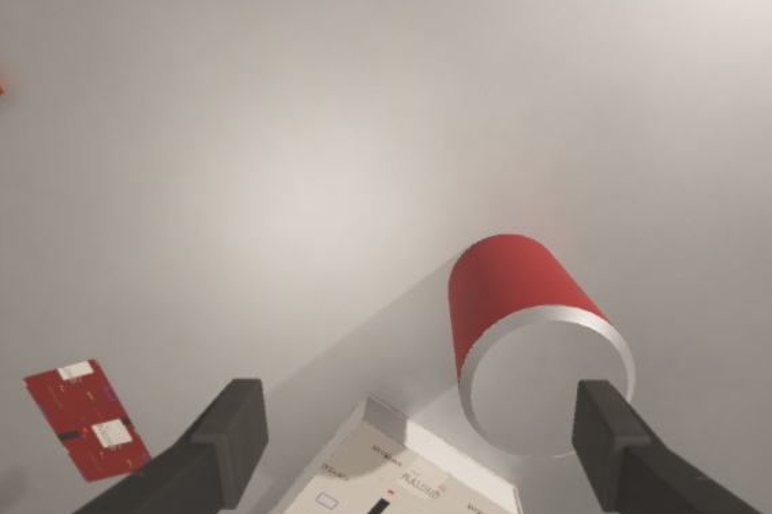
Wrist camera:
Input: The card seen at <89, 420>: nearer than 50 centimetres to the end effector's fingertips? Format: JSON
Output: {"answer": true}
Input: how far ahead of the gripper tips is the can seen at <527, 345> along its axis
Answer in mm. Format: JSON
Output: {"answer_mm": 66}
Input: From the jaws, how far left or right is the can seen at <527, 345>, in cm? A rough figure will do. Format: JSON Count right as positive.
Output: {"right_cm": 4}
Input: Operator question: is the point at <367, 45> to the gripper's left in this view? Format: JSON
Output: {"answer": true}
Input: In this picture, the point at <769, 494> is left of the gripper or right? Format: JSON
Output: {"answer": "right"}
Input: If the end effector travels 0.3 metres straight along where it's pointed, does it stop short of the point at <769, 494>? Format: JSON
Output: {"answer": false}
